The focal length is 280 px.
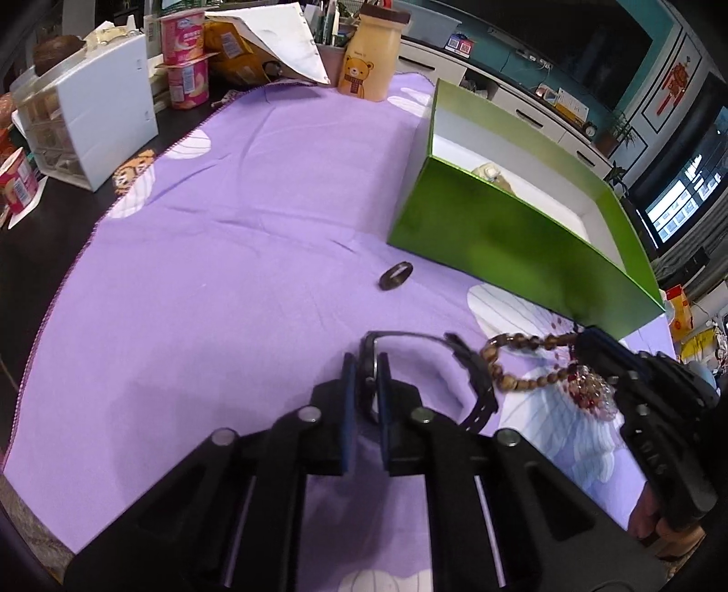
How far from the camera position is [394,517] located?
0.104m

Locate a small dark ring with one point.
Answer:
(396,275)

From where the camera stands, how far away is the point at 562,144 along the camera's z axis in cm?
144.6

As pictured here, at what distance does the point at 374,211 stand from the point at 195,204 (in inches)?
5.14

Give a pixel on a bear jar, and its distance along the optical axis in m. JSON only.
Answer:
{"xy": [371, 58], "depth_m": 0.257}

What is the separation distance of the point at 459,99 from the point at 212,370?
335 mm

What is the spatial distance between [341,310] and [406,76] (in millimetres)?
465

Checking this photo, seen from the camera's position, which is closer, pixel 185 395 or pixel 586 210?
pixel 185 395

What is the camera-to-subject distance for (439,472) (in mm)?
55

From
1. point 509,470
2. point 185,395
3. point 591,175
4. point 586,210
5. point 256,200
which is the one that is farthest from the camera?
point 586,210

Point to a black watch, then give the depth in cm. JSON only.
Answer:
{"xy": [483, 384], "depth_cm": 12.2}

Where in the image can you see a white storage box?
[91, 118]

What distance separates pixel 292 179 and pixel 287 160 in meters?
0.026

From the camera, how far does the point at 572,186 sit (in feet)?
0.914

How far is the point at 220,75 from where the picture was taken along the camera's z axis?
249mm

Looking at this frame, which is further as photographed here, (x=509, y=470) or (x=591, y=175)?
(x=591, y=175)

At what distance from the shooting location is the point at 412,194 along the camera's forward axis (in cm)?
14.8

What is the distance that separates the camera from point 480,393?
0.121 m

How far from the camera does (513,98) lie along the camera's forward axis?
129.9cm

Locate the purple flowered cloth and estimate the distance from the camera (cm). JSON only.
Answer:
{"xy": [227, 228], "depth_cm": 16.2}

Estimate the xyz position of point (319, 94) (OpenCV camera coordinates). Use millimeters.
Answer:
(-56, -247, 288)

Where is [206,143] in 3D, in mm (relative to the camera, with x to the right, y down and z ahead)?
(-142, -131, 198)
